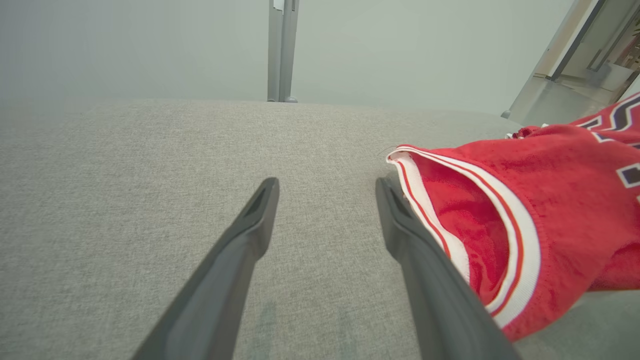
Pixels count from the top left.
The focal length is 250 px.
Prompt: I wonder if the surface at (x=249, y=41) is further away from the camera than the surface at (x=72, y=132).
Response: yes

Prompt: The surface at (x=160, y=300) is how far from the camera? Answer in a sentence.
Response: The camera is 14.1 centimeters from the surface at (x=160, y=300).

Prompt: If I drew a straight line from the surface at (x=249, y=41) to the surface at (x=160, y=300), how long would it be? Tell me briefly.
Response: Estimated: 62.2 centimeters.

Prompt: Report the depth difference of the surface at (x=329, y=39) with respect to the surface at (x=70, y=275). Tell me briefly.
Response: 53.2 centimeters behind.

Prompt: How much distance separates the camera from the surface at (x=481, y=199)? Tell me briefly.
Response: Estimated at 19.1 centimeters.

